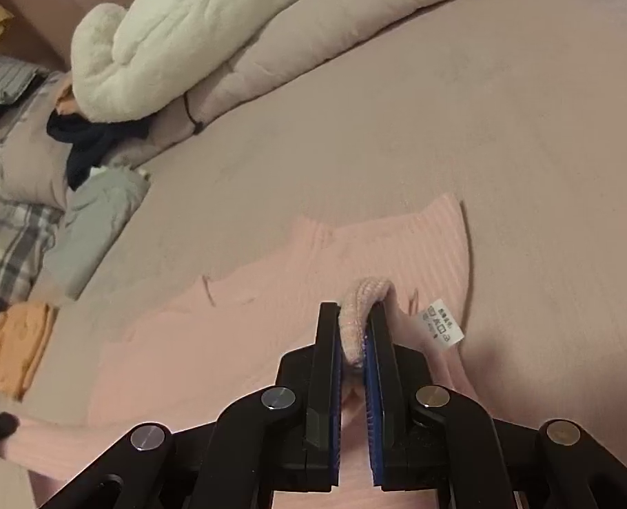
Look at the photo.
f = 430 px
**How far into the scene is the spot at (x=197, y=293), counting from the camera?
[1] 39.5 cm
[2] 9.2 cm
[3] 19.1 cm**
[1]

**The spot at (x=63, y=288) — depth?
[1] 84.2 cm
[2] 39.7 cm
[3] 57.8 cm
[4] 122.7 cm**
[3]

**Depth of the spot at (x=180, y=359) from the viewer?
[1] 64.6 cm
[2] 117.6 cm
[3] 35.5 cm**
[3]

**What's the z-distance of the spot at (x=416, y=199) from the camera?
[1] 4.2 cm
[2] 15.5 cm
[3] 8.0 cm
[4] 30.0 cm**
[4]

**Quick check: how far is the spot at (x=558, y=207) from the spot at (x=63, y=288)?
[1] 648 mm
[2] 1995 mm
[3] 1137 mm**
[1]

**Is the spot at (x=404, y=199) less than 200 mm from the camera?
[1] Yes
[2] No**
[2]

